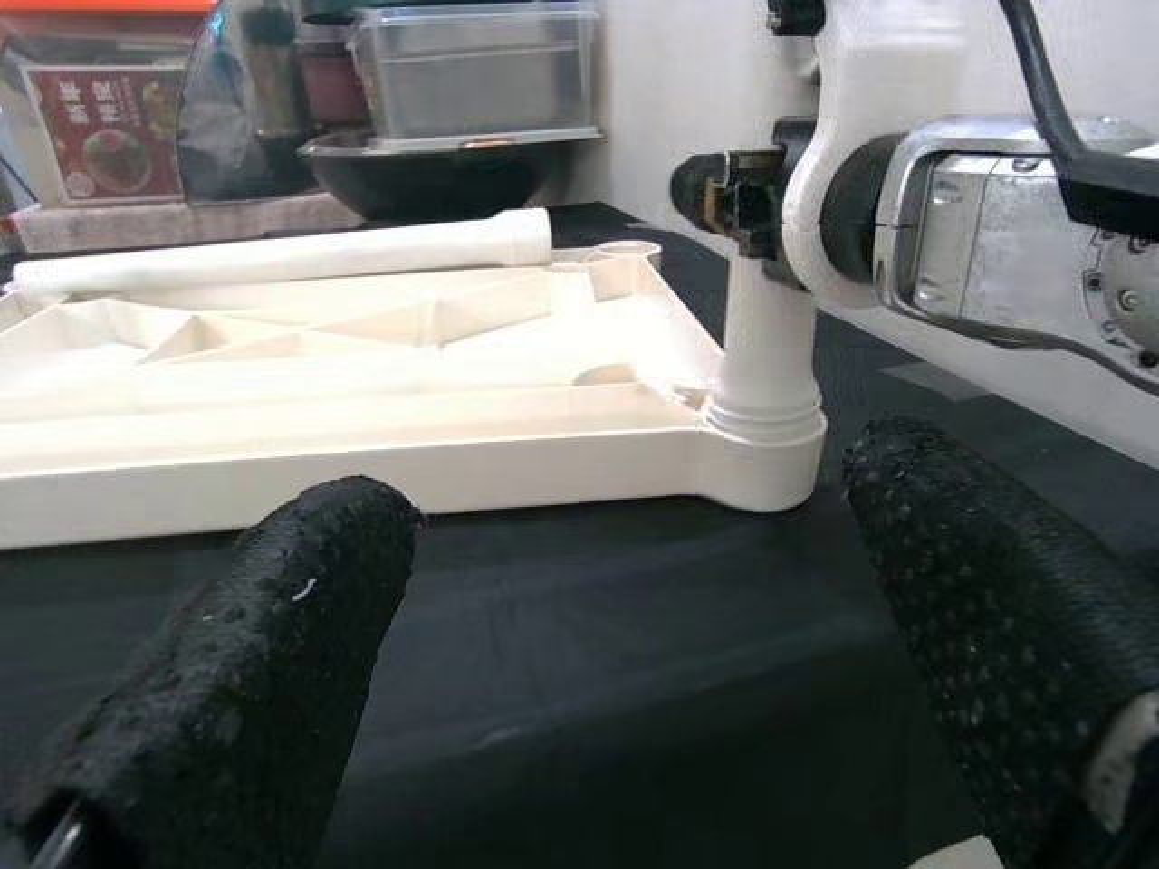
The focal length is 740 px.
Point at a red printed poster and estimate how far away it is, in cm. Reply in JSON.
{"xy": [105, 116], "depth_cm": 102.7}
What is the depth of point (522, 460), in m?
0.31
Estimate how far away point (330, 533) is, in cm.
7.8
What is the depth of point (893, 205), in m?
0.20
